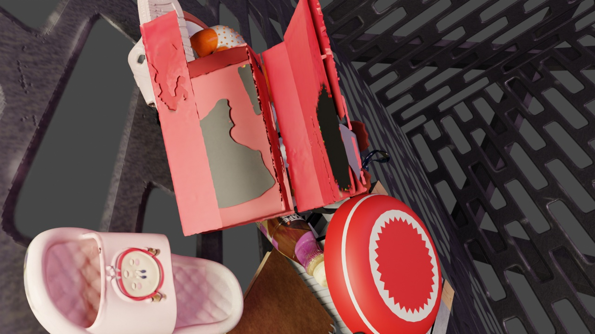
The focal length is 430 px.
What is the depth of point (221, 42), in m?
0.73
